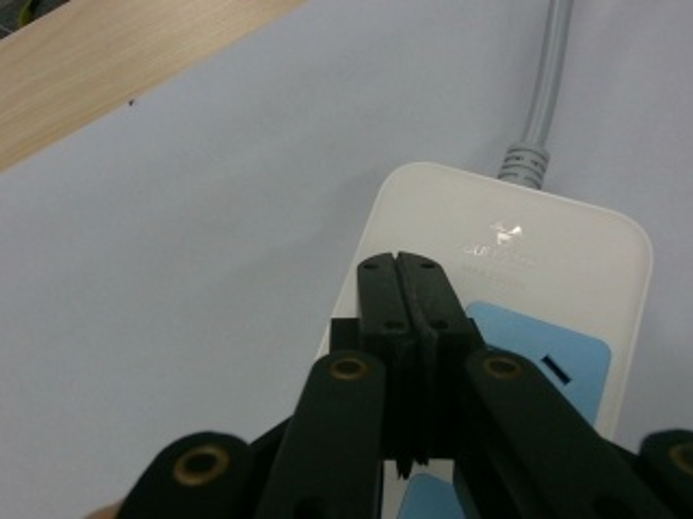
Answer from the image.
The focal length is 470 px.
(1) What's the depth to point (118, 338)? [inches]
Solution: 6.4 inches
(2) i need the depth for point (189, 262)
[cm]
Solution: 16.7 centimeters
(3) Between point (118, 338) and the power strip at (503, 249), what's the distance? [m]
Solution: 0.130 meters
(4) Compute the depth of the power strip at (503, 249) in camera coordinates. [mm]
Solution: 119 millimeters
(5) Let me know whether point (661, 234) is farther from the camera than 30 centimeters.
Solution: nope
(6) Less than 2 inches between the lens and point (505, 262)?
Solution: nope
